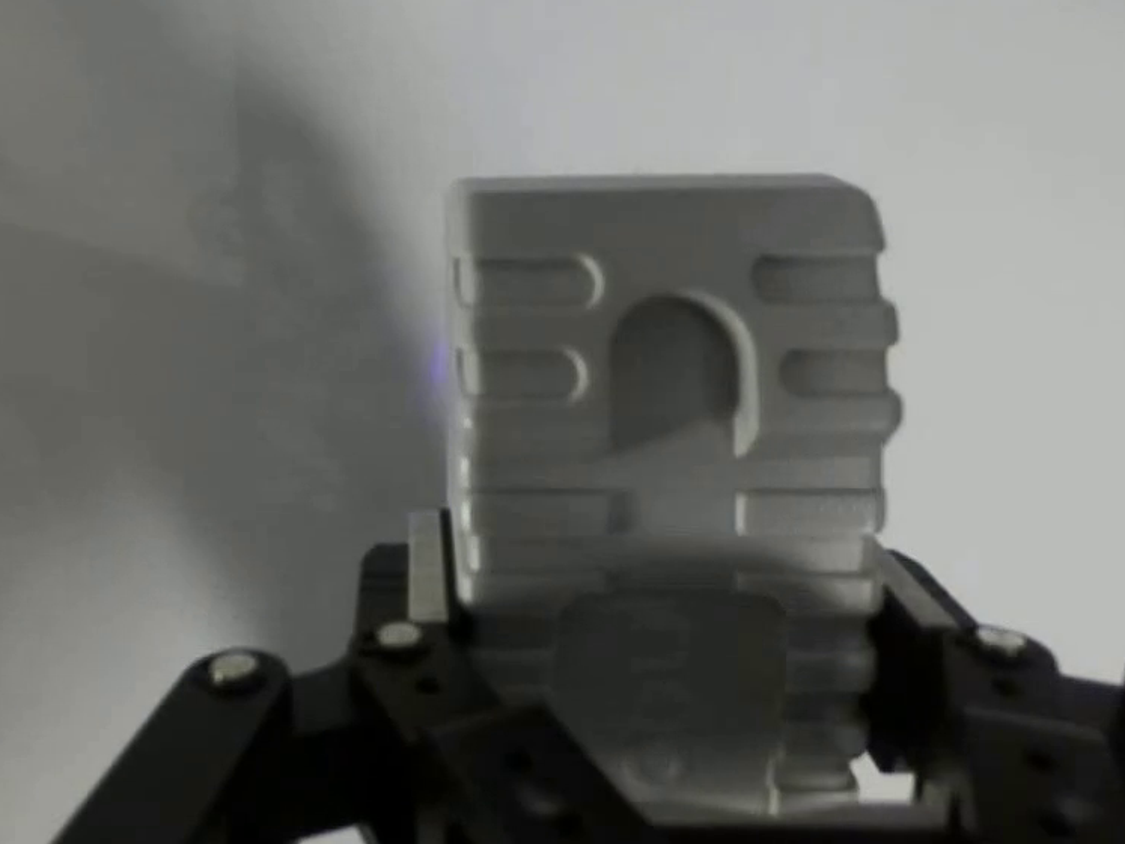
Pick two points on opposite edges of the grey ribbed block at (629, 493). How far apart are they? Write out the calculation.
Actual size: about 5.3 cm
Endpoints: (451, 493), (881, 495)
Size in pixels = sqrt((881 - 451)^2 + (495 - 493)^2) = 430 px
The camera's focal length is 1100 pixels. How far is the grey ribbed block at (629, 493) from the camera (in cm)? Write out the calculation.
Distance from the camera = focal length * actual size / size in pixels = 1100 * 5.3 / 430 = 13.6 cm
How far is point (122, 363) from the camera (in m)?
0.309
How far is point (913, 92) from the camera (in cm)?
40.2
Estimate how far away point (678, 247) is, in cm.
13.3
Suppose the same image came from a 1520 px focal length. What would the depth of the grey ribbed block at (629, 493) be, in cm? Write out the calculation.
Distance from the camera = focal length * actual size / size in pixels = 1520 * 5.3 / 430 = 18.7 cm
